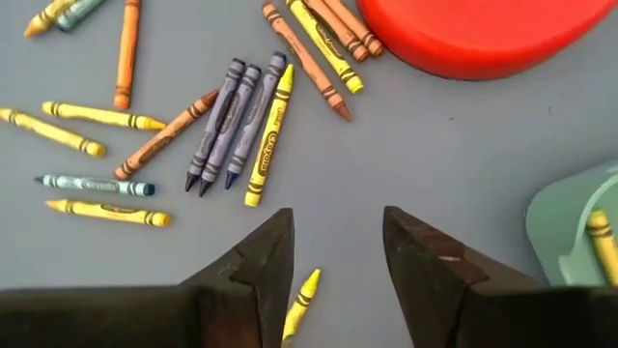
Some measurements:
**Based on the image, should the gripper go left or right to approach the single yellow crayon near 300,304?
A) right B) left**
B) left

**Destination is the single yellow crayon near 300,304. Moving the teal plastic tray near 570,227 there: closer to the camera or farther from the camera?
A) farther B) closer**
A) farther

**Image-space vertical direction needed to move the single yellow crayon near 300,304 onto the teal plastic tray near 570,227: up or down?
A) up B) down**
A) up

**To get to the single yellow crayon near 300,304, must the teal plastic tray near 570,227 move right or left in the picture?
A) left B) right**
A) left

